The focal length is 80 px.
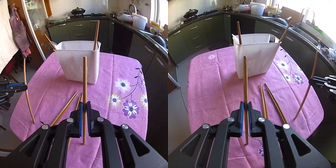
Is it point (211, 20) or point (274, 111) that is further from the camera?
point (211, 20)

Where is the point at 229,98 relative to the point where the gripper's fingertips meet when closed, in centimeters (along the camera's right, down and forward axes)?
(-6.6, 1.3, 13.4)

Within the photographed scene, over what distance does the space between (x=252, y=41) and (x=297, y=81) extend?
28.0 cm

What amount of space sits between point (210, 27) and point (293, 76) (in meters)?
1.640

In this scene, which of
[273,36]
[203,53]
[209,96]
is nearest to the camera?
[273,36]

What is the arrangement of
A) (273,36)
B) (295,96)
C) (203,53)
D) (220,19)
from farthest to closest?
(203,53)
(220,19)
(295,96)
(273,36)

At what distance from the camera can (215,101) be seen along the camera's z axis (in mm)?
249

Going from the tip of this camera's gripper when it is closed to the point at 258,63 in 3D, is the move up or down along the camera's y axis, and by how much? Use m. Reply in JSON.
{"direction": "up", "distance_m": 0.107}

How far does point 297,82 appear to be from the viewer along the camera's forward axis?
0.345 m

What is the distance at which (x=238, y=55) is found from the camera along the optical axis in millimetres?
205

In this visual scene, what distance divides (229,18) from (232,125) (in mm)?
1576

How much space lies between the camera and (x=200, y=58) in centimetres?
35.1

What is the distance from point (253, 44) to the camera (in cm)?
18.5

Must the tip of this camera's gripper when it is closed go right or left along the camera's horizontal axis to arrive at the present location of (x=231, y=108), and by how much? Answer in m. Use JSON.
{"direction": "left", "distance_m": 0.057}

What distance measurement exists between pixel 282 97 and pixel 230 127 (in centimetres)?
26.5

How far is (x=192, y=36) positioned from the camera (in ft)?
3.167

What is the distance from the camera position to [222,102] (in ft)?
0.828

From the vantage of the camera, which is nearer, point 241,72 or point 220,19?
point 241,72

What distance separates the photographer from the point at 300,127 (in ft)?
0.770

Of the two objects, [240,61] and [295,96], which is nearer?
[240,61]

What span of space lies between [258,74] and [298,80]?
0.210 m

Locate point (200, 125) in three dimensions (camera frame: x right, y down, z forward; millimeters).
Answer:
(-168, 138, 196)

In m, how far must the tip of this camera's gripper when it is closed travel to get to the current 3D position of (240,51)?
0.137

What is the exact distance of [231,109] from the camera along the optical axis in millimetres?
243

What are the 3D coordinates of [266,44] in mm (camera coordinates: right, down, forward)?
(43, -109, 199)

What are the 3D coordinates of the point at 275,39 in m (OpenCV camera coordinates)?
(0.082, -0.153, 0.234)

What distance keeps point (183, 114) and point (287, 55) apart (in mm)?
1353
